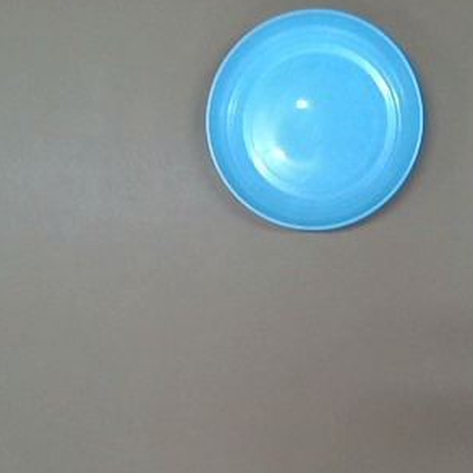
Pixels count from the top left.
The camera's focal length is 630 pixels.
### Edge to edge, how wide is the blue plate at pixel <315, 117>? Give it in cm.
19.8

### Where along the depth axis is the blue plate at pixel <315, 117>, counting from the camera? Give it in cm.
59.1

